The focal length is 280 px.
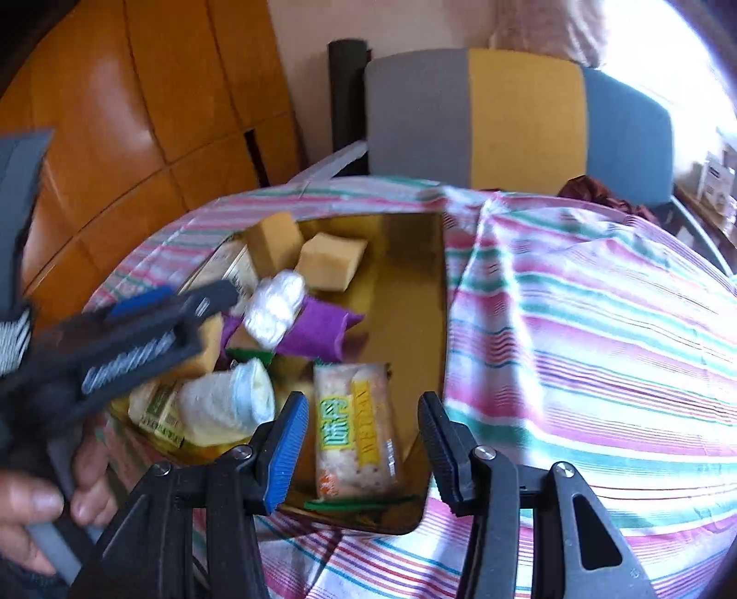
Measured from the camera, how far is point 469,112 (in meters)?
0.649

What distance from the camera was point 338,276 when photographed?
0.874ft

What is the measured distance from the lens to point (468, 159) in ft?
2.443

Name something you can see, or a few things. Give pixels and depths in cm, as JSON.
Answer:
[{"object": "gold tray", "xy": [417, 295], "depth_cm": 26.4}]

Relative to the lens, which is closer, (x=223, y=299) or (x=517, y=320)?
(x=223, y=299)

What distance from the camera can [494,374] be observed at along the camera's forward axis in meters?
0.191

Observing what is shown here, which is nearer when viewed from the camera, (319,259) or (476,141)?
(319,259)

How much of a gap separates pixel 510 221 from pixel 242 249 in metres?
0.345

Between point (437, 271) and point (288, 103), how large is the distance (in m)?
1.328

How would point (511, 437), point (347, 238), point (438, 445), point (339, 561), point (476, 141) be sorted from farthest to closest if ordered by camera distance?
point (476, 141) > point (347, 238) > point (511, 437) > point (339, 561) > point (438, 445)

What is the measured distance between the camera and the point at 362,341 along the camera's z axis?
23.9 cm

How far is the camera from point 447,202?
36.4 centimetres

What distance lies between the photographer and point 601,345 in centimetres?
18.6

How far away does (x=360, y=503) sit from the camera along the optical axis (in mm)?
136

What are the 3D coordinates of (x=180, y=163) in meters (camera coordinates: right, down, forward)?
(-0.618, -0.538, 0.710)

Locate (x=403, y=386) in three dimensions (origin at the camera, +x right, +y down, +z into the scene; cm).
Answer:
(3.0, 4.7, 20.3)

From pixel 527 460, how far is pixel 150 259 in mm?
723

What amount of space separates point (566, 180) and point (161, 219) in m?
1.290
